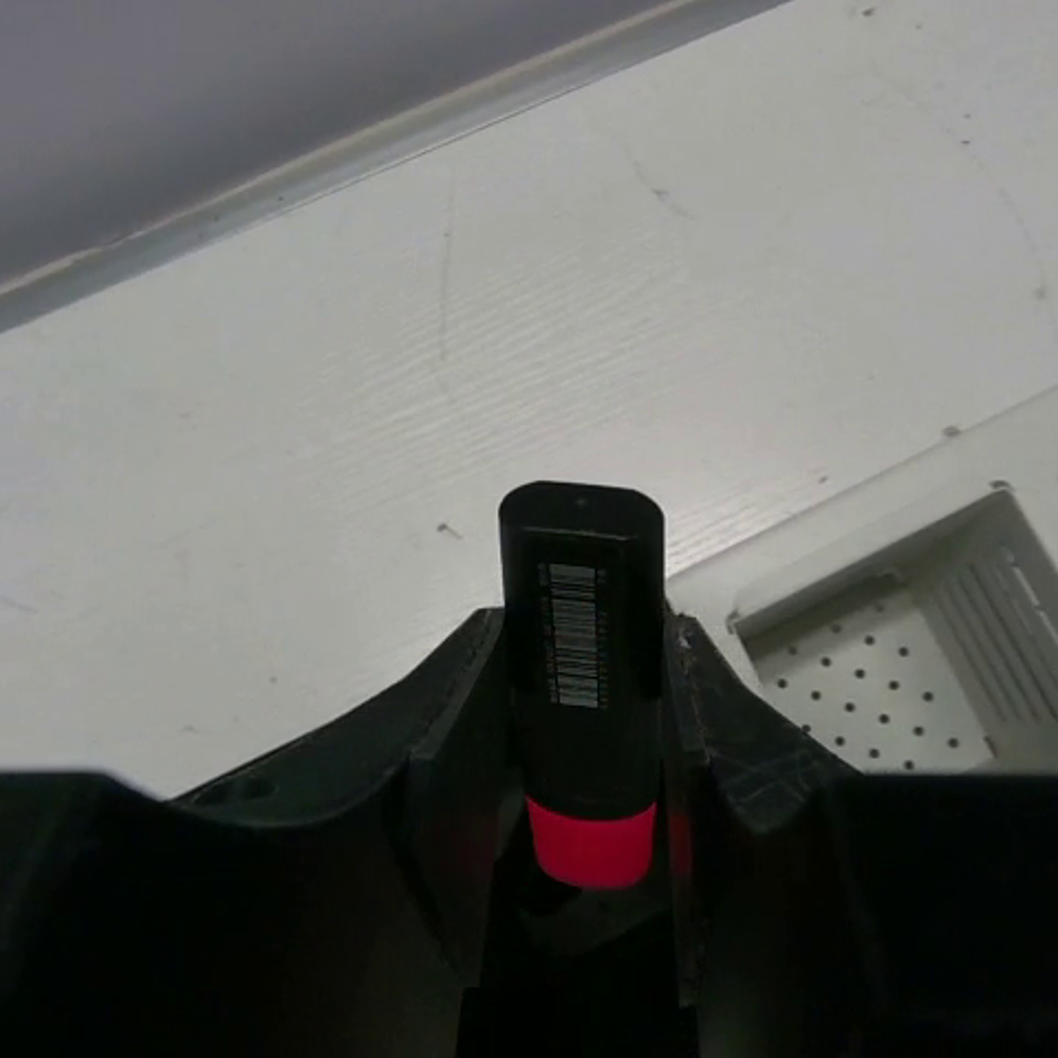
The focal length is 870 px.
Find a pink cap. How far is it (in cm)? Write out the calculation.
Location: (594, 854)
Endpoints: (534, 841), (651, 848)
Size in pixels = √((651 - 534)² + (848 - 841)²) = 117 px
Real size ≈ 2.3 cm
Depth = focal length × real size / size in pixels = 870 × 2.3 / 117 = 17.1 cm
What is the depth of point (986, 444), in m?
0.208
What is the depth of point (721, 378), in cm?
35.6
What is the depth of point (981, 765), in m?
0.294
